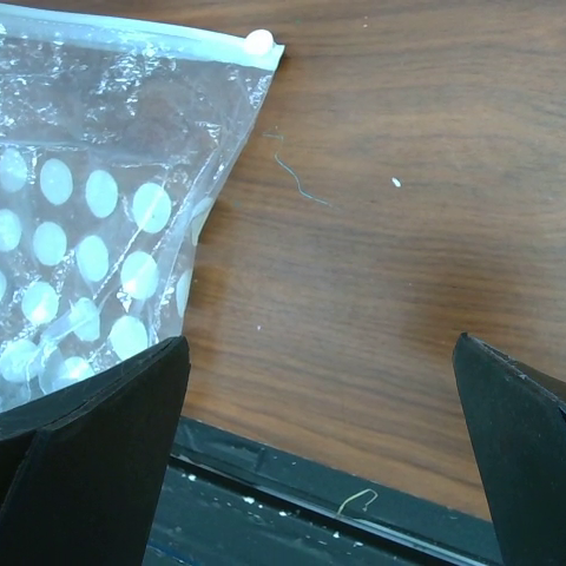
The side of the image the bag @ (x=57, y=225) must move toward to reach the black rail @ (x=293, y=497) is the right.
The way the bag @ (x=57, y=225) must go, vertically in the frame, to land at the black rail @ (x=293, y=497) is down.
